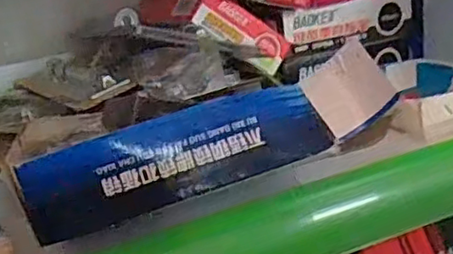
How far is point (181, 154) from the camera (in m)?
0.282
